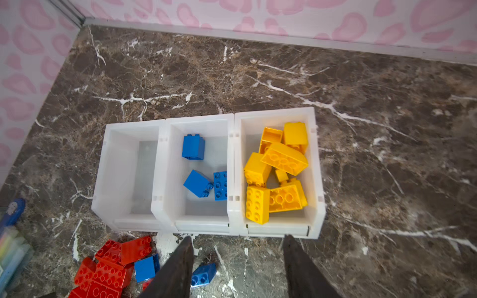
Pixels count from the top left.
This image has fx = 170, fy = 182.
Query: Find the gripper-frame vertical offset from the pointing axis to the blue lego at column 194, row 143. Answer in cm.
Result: 4 cm down
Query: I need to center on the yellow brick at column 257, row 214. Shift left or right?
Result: Right
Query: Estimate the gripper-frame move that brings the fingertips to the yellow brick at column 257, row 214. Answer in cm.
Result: 3 cm right; 11 cm down; 12 cm forward
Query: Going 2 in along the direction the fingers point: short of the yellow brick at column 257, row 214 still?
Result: Yes
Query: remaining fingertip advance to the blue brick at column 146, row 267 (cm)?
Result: Approx. 12 cm
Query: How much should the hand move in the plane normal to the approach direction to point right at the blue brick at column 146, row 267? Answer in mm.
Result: 164 mm left; 225 mm down
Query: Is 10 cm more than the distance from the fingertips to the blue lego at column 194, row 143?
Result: No
